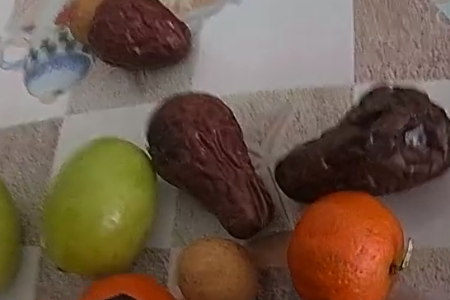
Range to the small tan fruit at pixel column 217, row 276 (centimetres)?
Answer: approximately 15 centimetres
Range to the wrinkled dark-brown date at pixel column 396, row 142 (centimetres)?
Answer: approximately 13 centimetres
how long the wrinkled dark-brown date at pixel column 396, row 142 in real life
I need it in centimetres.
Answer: approximately 4 centimetres
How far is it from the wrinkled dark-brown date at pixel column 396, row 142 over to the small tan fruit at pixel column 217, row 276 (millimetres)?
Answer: approximately 64 millimetres
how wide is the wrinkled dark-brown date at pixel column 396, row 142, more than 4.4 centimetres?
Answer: no
